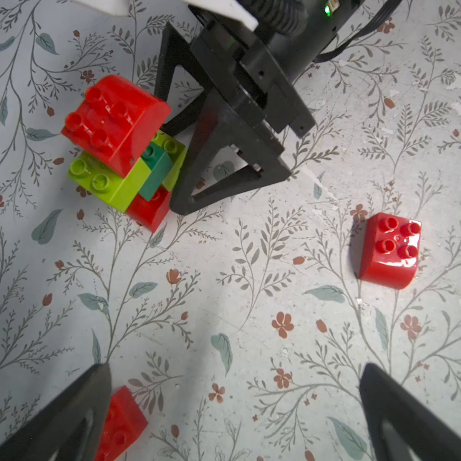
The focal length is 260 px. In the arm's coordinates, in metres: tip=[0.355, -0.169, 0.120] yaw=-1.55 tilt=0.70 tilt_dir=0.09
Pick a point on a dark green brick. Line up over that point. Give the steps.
Dark green brick: pixel (157, 168)
Where the gripper would land: (240, 333)
Gap right in the picture ≈ -0.051 m
Gap up in the picture ≈ 0.104 m
Picture right, in the arm's axes = (cos(yaw), sin(yaw)) = (cos(-1.55), sin(-1.55)) = (0.021, -1.000)
Picture up, in the arm's axes = (-sin(yaw), cos(yaw)) = (1.000, 0.021)
Move = gap right × picture right + gap up × picture up = -0.051 × (0.021, -1.000) + 0.104 × (1.000, 0.021) = (0.103, 0.053) m
New position = tip + move = (0.355, -0.169) + (0.103, 0.053) = (0.458, -0.116) m
Distance to move = √(0.103² + 0.053²) = 0.116 m
Lined up before moving (within 0.02 m)? 0.116 ≥ 0.02, so no
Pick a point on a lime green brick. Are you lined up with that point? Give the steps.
Lime green brick: pixel (111, 184)
Where the gripper would land: (240, 333)
Gap right in the picture ≈ -0.068 m
Gap up in the picture ≈ 0.084 m
Picture right, in the arm's axes = (cos(yaw), sin(yaw)) = (cos(-1.55), sin(-1.55)) = (0.021, -1.000)
Picture up, in the arm's axes = (-sin(yaw), cos(yaw)) = (1.000, 0.021)
Move = gap right × picture right + gap up × picture up = -0.068 × (0.021, -1.000) + 0.084 × (1.000, 0.021) = (0.083, 0.070) m
New position = tip + move = (0.355, -0.169) + (0.083, 0.070) = (0.438, -0.099) m
Distance to move = √(0.083² + 0.070²) = 0.109 m
Lined up (within 0.02 m)? 0.109 ≥ 0.02, so no
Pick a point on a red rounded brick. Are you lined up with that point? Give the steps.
Red rounded brick: pixel (115, 120)
Where the gripper would land: (240, 333)
Gap right in the picture ≈ -0.058 m
Gap up in the picture ≈ 0.108 m
Picture right, in the arm's axes = (cos(yaw), sin(yaw)) = (cos(-1.55), sin(-1.55)) = (0.021, -1.000)
Picture up, in the arm's axes = (-sin(yaw), cos(yaw)) = (1.000, 0.021)
Move = gap right × picture right + gap up × picture up = -0.058 × (0.021, -1.000) + 0.108 × (1.000, 0.021) = (0.107, 0.060) m
New position = tip + move = (0.355, -0.169) + (0.107, 0.060) = (0.462, -0.109) m
Distance to move = √(0.107² + 0.060²) = 0.123 m
Lined up (within 0.02 m)? 0.123 ≥ 0.02, so no
